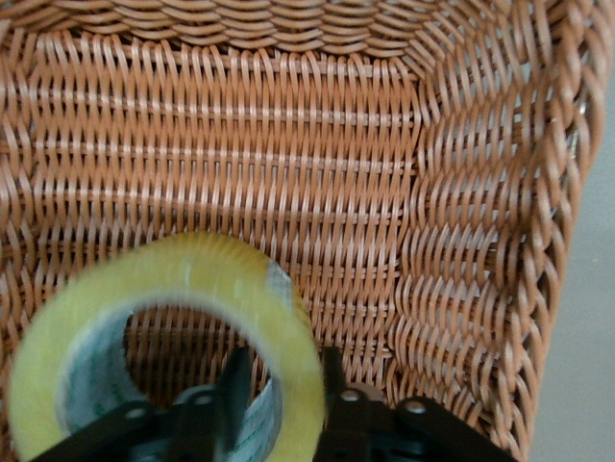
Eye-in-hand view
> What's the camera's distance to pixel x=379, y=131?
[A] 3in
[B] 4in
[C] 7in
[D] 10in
[C]
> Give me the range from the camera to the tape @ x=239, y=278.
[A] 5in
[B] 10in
[A]
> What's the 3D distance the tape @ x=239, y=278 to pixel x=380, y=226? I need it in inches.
3in.
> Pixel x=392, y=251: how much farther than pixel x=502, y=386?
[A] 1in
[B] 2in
[B]
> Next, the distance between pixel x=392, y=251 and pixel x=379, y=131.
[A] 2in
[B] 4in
[A]
